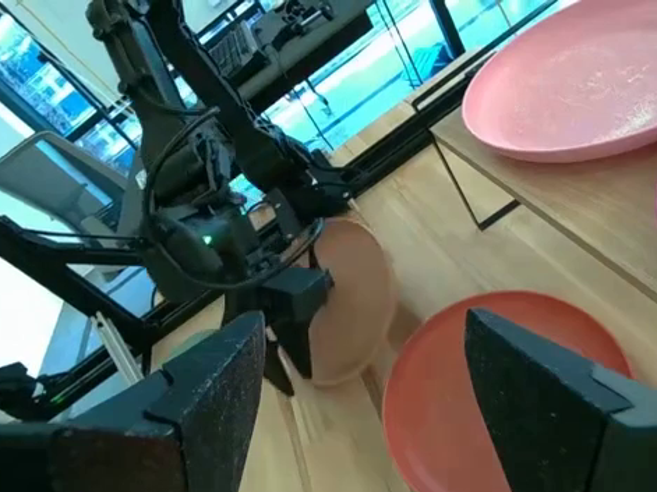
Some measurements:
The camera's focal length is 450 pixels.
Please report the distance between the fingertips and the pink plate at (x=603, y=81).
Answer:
0.347m.
